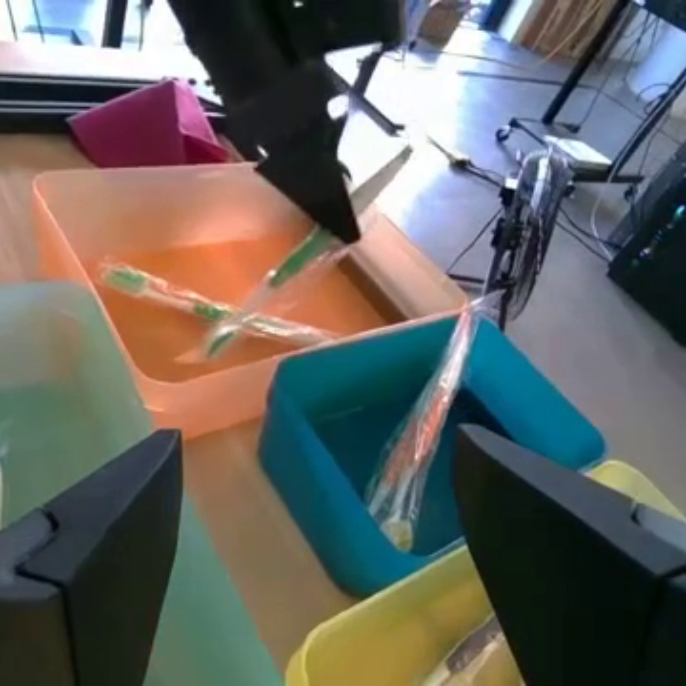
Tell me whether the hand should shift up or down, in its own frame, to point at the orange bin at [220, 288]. down
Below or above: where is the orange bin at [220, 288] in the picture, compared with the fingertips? above
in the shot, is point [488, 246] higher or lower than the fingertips higher
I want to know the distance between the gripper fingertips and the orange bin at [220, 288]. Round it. about 0.36m
